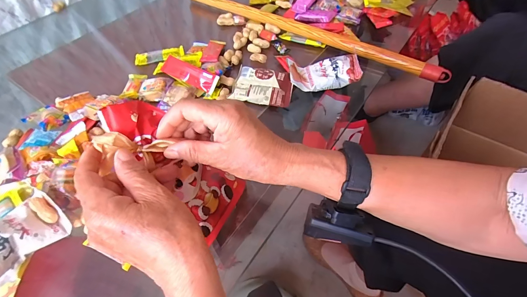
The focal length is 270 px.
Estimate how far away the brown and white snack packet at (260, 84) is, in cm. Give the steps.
Opposite edges: (235, 81), (292, 92)
Real size ≈ 10.0 cm
Size in the image = √((292 - 235)² + (92 - 81)²) = 58 px
Depth = focal length · real size / size in the image = 270 · 10.0 / 58 = 46.6 cm
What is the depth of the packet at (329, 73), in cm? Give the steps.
Opposite edges: (289, 75), (362, 71)
Real size ≈ 12.6 cm
Size in the image = √((362 - 289)² + (75 - 71)²) = 73 px
Depth = focal length · real size / size in the image = 270 · 12.6 / 73 = 46.6 cm
